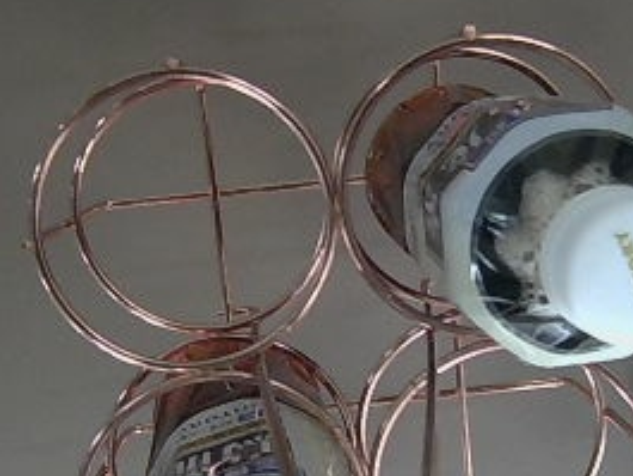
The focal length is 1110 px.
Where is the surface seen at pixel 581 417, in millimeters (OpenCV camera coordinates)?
(130, 88, 538)

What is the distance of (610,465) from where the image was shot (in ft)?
1.78

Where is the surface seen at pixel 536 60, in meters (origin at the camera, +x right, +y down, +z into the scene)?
(0.099, -0.080, 0.504)

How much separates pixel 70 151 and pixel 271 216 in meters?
0.10

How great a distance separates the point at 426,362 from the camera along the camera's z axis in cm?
53.0

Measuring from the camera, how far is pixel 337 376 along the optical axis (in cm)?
53.8

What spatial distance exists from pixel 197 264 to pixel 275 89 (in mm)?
90

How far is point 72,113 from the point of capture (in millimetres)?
518

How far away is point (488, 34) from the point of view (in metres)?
0.50

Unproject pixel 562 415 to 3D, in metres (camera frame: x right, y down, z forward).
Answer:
(0.120, 0.086, 0.537)

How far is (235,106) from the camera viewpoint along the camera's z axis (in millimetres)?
514

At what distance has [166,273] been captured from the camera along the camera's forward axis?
1.741 feet

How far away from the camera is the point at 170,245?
528 mm

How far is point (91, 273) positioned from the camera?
526 mm
